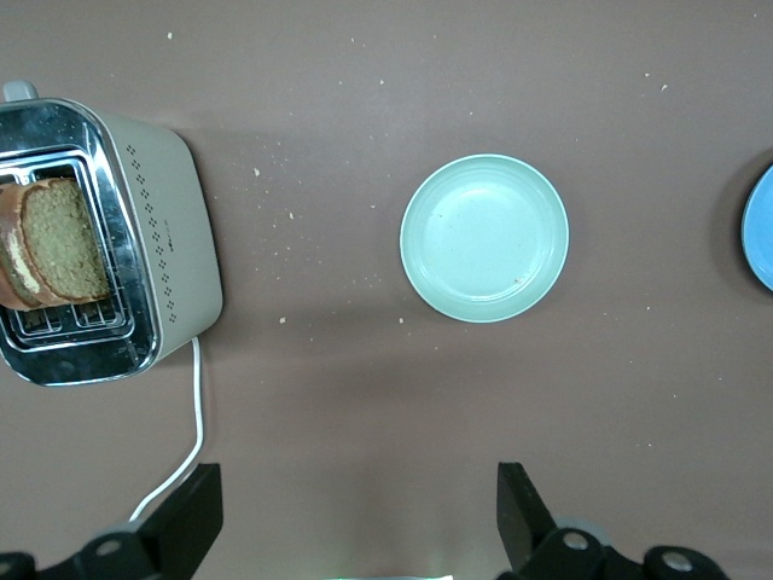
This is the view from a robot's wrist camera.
If grasping right here misses the toaster @ (x=133, y=169), should the retry be further to the right or left in the camera view?
Left.
Gripper shoves the slice @ (x=52, y=265) sideways, camera view: which way does it go, left or right?
Left.
Suppose the image is cut down the middle and the two halves trade places. Would the slice @ (x=52, y=265) then sit in the left-hand half?
No.
Scanning this photo from bottom to top, which of the slice @ (x=52, y=265) or the toaster @ (x=133, y=169) do you reach last?
The toaster.
